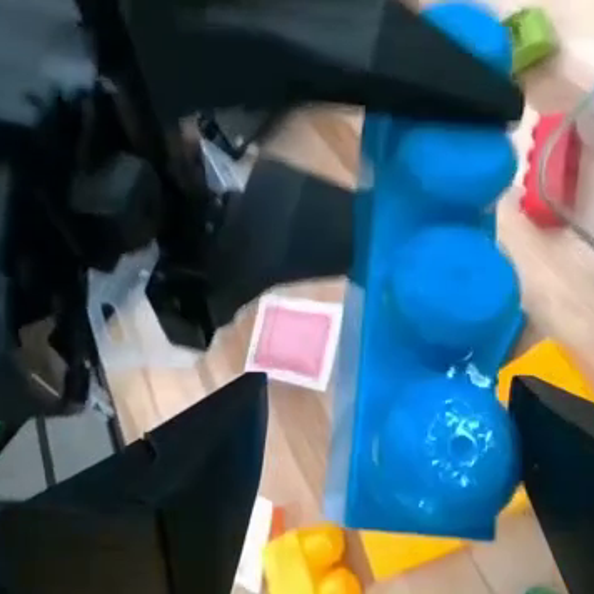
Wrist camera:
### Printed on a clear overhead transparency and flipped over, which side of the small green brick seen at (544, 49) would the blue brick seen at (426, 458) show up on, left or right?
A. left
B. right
B.

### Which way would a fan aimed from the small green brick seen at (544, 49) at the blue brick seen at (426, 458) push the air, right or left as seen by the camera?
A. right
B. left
B.

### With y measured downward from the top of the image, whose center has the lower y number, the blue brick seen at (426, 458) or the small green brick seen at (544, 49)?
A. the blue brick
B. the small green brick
B.

